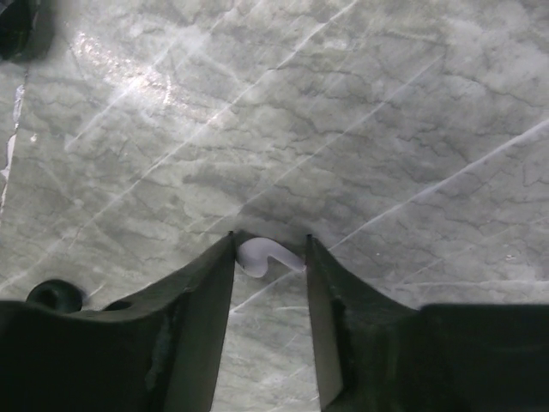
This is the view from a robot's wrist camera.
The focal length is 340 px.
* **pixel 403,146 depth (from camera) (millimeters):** 129
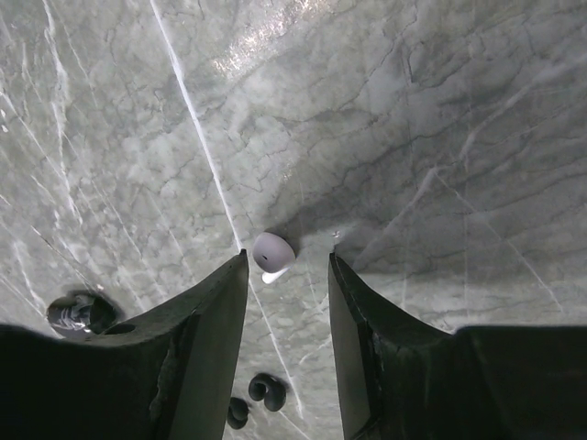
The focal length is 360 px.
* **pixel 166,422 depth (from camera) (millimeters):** 68
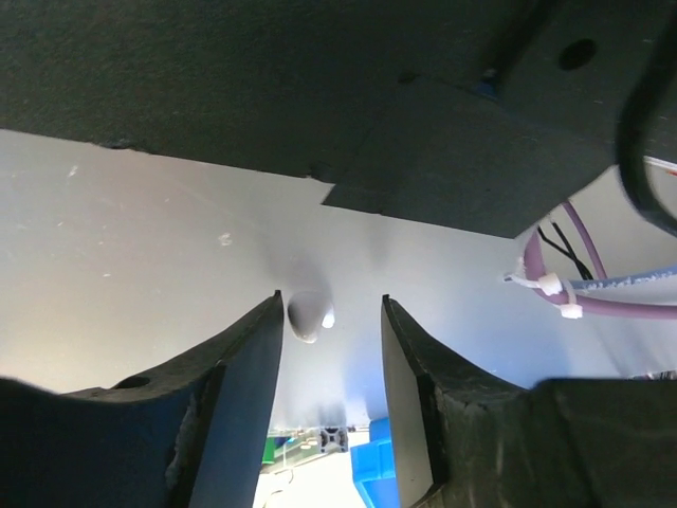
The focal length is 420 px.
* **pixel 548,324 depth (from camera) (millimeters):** 224
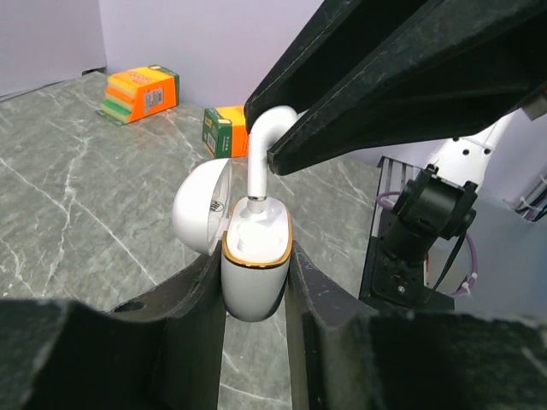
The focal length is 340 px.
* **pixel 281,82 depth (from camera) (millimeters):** 98
